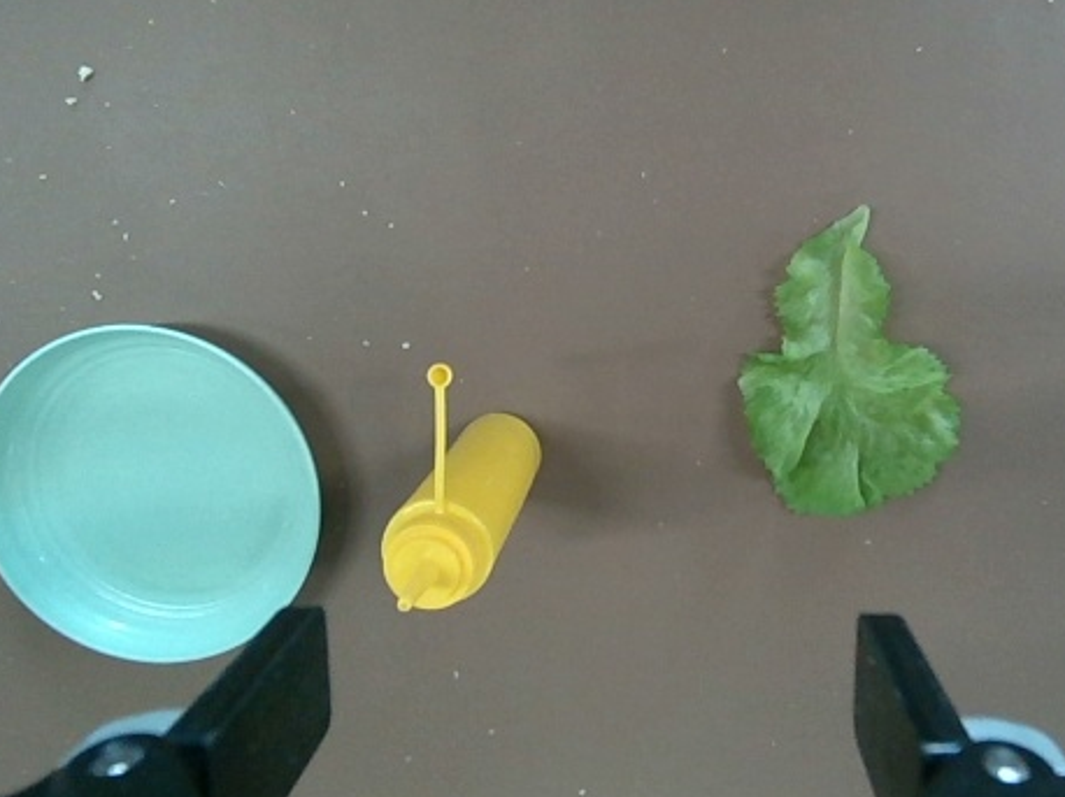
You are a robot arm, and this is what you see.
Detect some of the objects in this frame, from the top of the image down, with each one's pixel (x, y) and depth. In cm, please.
green lettuce leaf: [845, 417], 49.8 cm
yellow squeeze bottle: [442, 544], 36.2 cm

